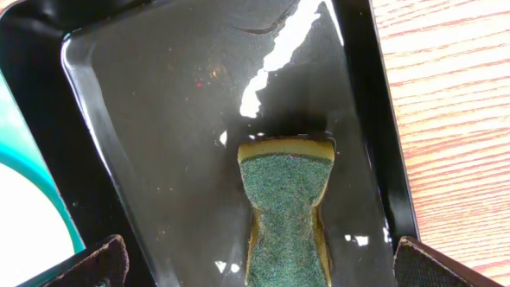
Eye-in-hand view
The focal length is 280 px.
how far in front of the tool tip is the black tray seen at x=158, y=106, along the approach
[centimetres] 10.4 centimetres
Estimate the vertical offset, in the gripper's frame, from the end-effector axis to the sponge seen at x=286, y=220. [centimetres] 3.3 centimetres down
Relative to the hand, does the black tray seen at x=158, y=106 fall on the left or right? left
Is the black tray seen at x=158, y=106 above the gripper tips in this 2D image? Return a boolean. true
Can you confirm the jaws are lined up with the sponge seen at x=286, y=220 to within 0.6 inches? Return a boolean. false
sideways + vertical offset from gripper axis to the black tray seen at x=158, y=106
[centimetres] 6.6 centimetres to the left, 2.0 centimetres up
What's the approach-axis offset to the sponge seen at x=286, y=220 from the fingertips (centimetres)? 5.7 centimetres
